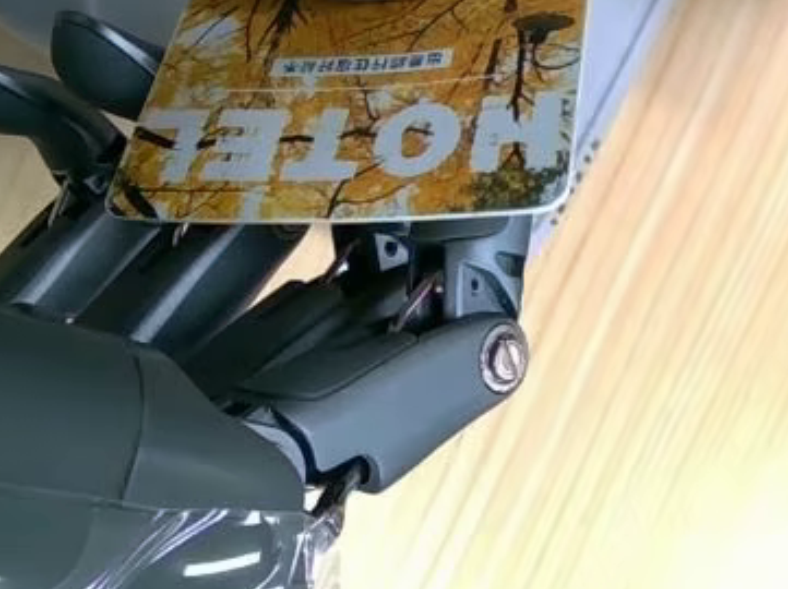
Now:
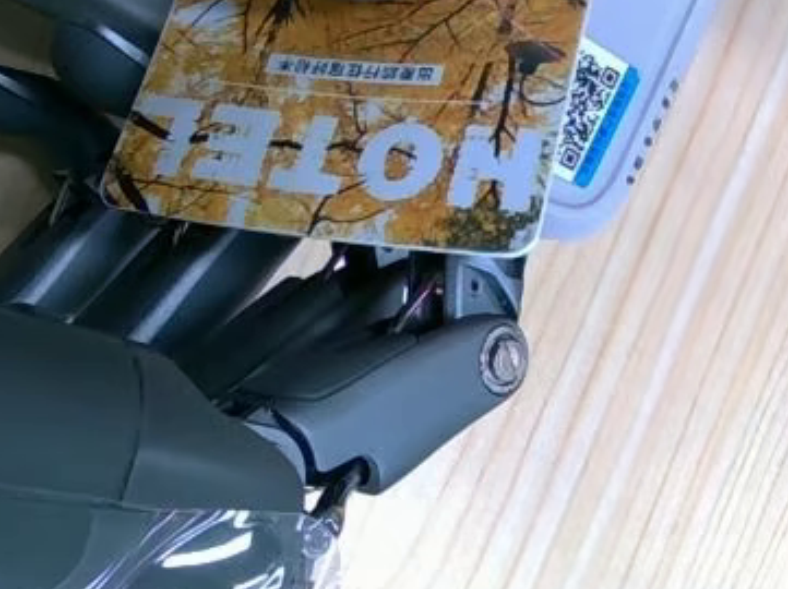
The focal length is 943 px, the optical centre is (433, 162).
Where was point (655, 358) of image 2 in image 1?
[575, 369]
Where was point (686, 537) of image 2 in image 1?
[595, 527]
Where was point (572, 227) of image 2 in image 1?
hidden
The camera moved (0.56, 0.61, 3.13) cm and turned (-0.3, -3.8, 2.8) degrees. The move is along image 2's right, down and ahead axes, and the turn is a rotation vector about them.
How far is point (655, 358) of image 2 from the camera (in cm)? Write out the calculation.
In image 1: (575, 369)
Lens distortion: small
Without the rotation = (575, 369) rotated by (0.3, 3.8, -2.8) degrees = (649, 358)
Shift in x = 649 − 655 = -6 px, too small to triangulate
Estimated depth ≈ 23.6 cm
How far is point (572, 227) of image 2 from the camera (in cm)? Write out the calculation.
In image 1: hidden, so can't triangulate
Estimated depth ≈ 17.8 cm
